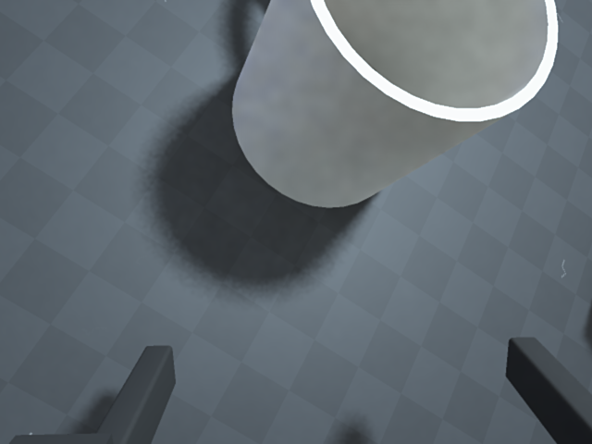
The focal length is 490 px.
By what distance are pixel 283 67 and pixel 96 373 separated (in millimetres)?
104

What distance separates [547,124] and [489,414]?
132mm

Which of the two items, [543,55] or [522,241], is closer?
[543,55]

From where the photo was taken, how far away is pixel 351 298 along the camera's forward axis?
177mm

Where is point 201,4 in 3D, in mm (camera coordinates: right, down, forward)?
(-36, -83, 184)

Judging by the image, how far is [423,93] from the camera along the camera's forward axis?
18.0 cm

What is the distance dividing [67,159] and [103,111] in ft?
0.067

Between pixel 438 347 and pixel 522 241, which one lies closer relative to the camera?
pixel 438 347

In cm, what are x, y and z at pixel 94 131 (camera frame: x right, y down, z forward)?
(-6.7, -3.0, 16.1)

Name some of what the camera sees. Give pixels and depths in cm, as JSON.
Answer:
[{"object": "mug", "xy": [360, 118], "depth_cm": 11.7}]

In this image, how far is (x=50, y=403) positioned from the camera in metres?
0.139

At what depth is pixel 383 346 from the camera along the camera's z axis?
17.6 cm

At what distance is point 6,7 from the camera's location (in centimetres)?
16.1

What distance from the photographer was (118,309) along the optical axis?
151 millimetres

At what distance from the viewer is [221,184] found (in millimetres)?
171

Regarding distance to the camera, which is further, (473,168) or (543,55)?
(473,168)

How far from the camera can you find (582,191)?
0.224 m

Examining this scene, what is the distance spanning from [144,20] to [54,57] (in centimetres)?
3.4
